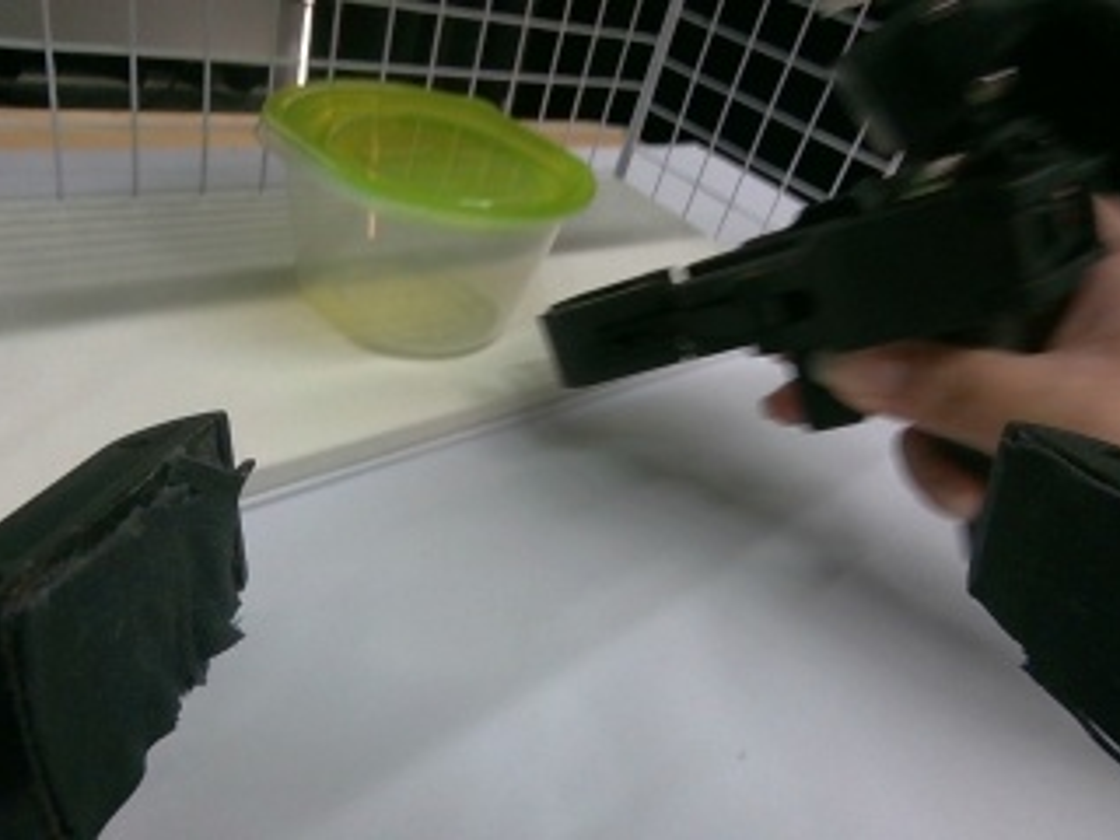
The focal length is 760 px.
Looking at the container, how wide is it (mm)?
97 mm
Please tell me the depth of the container as seen from the camera. Use mm.
226 mm
Please report the distance between the lens and the green lid. Use mm.
268 mm
